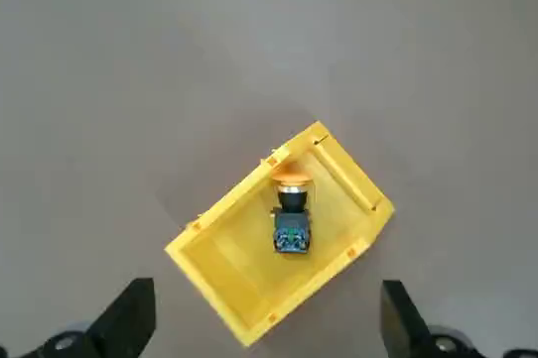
Measured across, the yellow bin at [252, 284] comes to 0.114 metres.
Seen from the camera, the yellow bin at [252, 284] lies at a depth of 0.407 metres.
